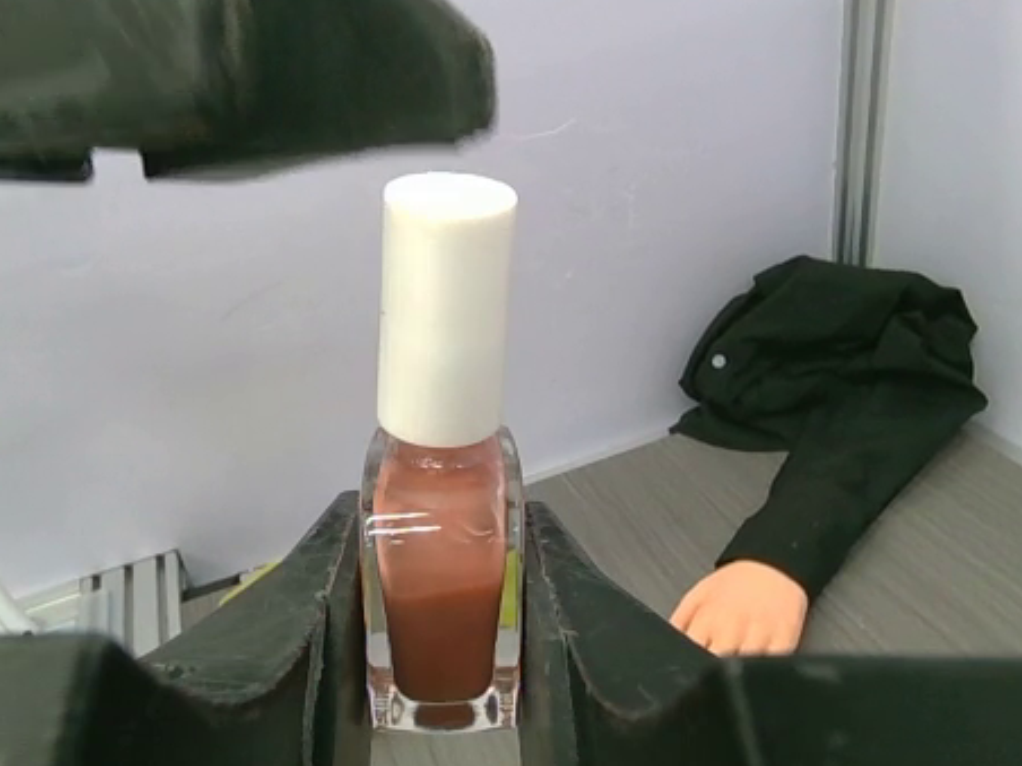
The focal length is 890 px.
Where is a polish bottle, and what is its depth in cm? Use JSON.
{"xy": [442, 473], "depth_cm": 10.8}
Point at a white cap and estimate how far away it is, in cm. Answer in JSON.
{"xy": [446, 220], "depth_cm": 9.7}
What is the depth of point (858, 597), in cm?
64.6
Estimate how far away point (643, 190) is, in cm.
80.6
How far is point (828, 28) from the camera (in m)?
0.785
